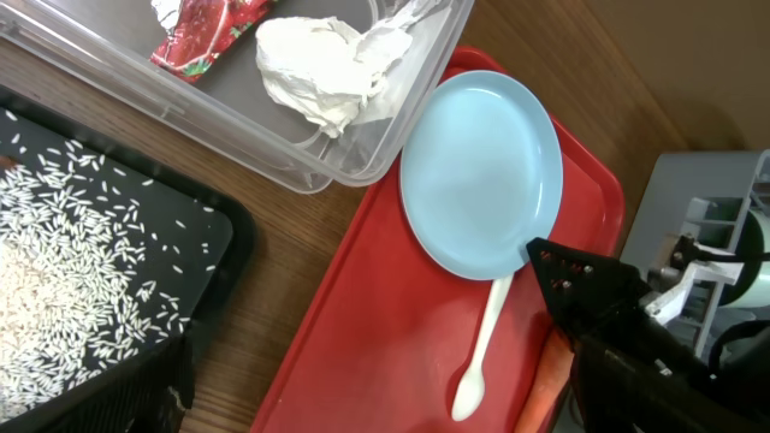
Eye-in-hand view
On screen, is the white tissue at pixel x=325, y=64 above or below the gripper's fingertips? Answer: above
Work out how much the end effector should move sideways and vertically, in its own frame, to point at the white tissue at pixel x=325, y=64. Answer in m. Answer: left 0.037 m, up 0.051 m
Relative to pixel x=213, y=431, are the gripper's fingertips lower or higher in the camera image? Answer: higher
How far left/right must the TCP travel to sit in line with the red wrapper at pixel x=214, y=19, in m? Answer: left 0.108 m
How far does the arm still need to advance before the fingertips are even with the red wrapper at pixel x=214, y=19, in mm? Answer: about 204 mm
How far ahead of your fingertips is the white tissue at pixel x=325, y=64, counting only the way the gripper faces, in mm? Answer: about 191 mm
